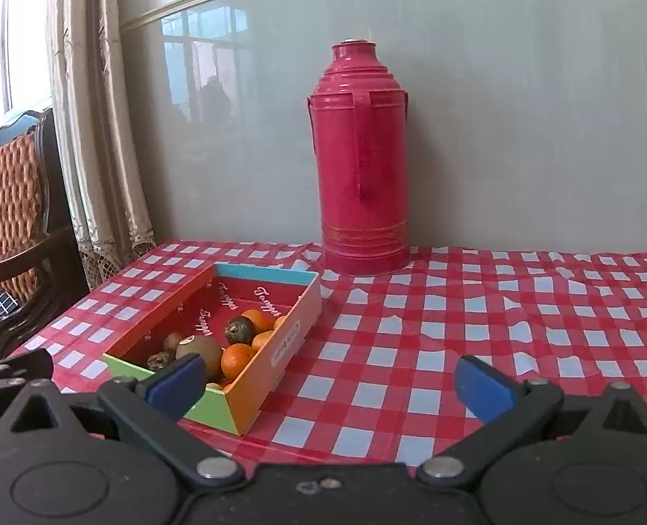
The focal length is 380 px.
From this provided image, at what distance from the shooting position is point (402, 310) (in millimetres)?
512

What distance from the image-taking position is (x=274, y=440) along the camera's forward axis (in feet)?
1.060

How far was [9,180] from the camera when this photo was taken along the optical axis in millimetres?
838

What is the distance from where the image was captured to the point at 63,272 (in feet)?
2.734

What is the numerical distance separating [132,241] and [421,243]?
0.656 m

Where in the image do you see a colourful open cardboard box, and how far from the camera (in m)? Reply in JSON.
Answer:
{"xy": [286, 355], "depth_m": 0.416}

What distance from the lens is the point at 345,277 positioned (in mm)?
611

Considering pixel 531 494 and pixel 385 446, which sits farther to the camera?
pixel 385 446

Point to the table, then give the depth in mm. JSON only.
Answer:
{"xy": [522, 329], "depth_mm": 431}

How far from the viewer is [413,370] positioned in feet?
1.307

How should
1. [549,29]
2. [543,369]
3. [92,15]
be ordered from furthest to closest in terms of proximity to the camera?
[92,15]
[549,29]
[543,369]

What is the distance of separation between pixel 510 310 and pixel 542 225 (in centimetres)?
26.2

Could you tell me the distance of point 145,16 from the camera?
699 mm

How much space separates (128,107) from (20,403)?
0.868 metres

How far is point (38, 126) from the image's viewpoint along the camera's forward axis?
76.1 cm

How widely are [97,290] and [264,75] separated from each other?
0.523m

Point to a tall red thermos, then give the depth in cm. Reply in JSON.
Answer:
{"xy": [362, 159], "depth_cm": 52.2}

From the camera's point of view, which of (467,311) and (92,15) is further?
(92,15)

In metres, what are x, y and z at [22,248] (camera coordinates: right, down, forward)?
(-0.748, -0.039, 0.741)

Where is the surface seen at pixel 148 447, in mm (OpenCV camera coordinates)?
(-34, 35, 62)

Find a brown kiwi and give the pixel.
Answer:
[196,348]
